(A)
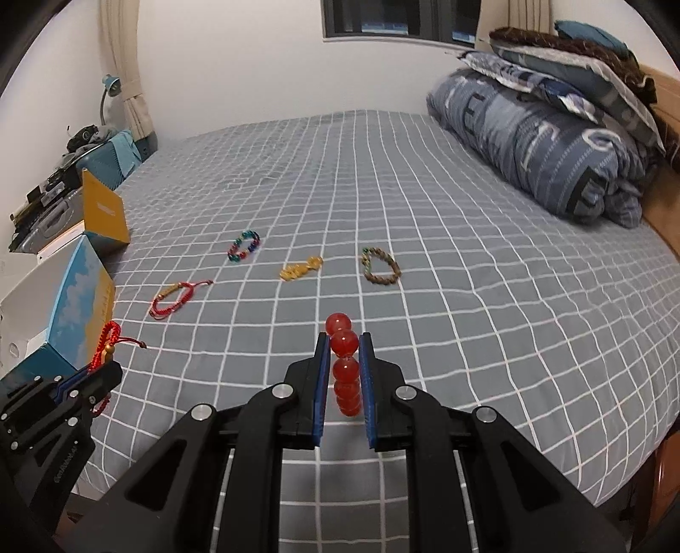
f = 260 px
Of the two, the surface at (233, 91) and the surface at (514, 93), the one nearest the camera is the surface at (514, 93).
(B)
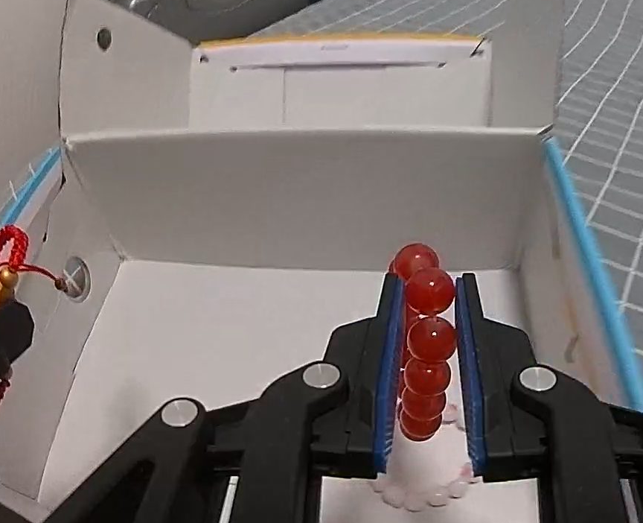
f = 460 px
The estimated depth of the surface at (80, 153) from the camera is 29.9 centimetres.
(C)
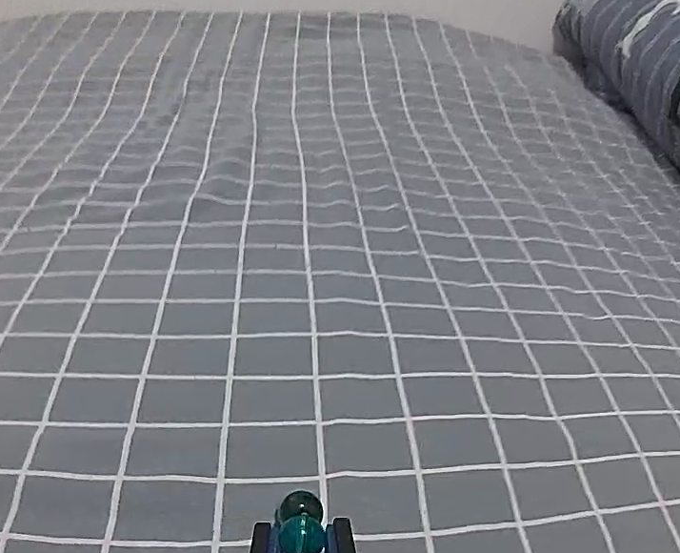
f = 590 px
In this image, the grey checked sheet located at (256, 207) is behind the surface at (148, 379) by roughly 19.2 centimetres.
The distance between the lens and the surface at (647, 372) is 39.2 centimetres.
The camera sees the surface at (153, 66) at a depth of 77.7 centimetres.
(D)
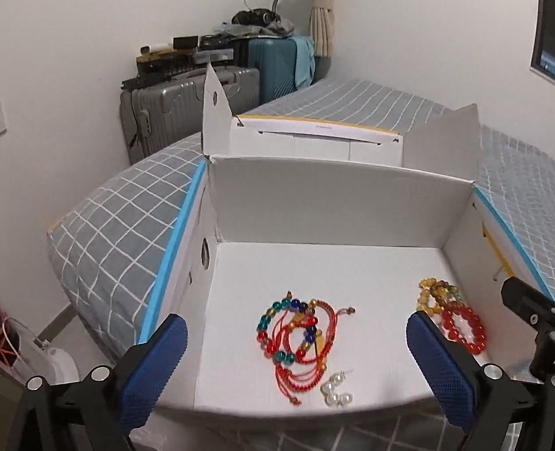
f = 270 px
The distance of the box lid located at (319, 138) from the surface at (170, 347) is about 47.5 centimetres.
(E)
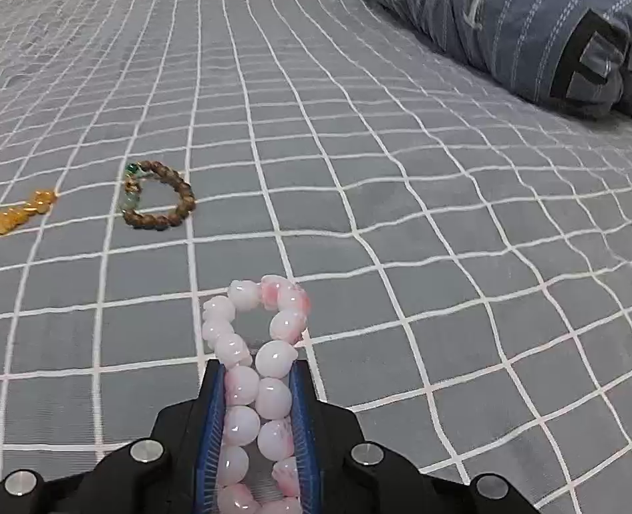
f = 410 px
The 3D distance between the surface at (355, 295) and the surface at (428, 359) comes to 5.0 centimetres.
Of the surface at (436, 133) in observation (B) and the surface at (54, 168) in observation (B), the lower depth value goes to the surface at (436, 133) in observation (B).
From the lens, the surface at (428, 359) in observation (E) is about 18.8 centimetres away.
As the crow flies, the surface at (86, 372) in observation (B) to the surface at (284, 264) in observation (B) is 18.0 centimetres.
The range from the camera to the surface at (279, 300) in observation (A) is 30.6 centimetres.
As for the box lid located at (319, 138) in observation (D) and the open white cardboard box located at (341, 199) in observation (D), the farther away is the box lid.
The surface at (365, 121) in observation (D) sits 83.7 centimetres from the camera.
